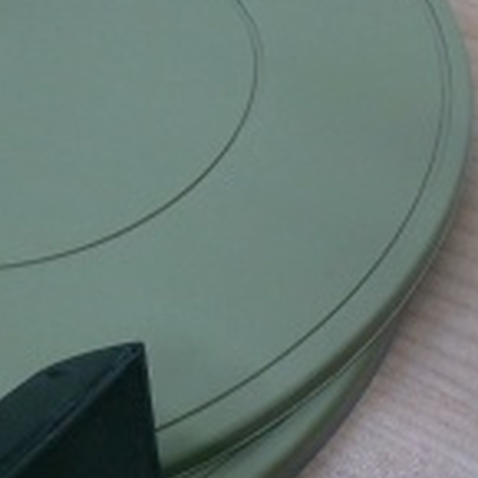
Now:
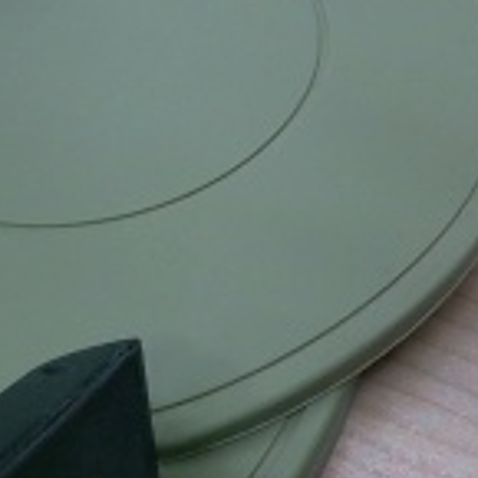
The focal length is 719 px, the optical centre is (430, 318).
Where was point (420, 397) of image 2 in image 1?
[464, 306]
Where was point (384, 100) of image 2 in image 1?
[434, 41]
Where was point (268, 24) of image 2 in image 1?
out of view
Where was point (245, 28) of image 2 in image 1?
out of view
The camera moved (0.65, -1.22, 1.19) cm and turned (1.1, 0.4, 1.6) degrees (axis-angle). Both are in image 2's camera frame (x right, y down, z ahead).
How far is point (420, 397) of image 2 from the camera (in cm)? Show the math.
Match in image 1: (464, 306)
Lens distortion: small
Without the rotation = (464, 306) rotated by (-1.1, -0.4, -1.6) degrees = (459, 319)
Disparity in y = 319 − 397 = -78 px
Pixels from centre = 319 − 318 = 1 px
Depth = (focal length × move down − pixels from centre × move ahead) ÷ disparity = (719 × (-1.22) − 1 × 1.19) ÷ (-78) = (-877.18 − 1.19) ÷ (-78) = -878.37 ÷ (-78) = 11.3 cm
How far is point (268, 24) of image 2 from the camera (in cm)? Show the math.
Match in image 1: out of view, so can't triangulate
Depth ≈ 13.0 cm
